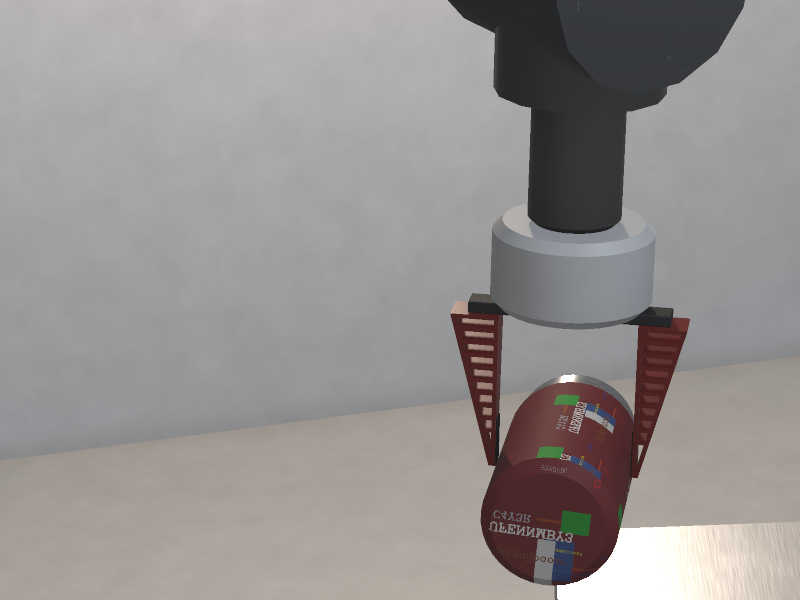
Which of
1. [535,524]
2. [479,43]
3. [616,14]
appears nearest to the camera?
[616,14]

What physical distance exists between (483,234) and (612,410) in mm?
2583

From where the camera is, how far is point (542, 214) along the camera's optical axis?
1.373 metres

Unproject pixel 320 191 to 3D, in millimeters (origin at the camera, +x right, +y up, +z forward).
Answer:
(-113, 154, 3959)

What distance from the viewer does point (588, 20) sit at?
50.60 inches

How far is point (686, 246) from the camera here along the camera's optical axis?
409.2cm

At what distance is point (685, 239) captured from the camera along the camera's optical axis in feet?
13.410

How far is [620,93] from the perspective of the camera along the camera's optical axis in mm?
1329

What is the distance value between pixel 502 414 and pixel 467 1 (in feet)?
9.007

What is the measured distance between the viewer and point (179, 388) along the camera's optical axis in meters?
4.045

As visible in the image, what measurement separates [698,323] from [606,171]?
2807 mm

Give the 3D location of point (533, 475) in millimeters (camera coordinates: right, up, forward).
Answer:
(65, -86, 1369)

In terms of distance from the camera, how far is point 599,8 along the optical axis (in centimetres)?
128.6

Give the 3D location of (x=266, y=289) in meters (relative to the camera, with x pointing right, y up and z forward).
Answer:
(-0.191, 0.015, 4.005)

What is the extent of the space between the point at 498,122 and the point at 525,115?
0.040 meters

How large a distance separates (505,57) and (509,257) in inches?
3.92

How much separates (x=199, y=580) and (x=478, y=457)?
0.485 m

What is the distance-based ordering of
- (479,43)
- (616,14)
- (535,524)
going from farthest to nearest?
(479,43) > (535,524) > (616,14)

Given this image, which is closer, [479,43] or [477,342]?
[477,342]

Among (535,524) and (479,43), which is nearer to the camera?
(535,524)

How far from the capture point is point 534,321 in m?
1.374

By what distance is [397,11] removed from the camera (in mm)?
3870

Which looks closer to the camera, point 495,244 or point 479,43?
point 495,244
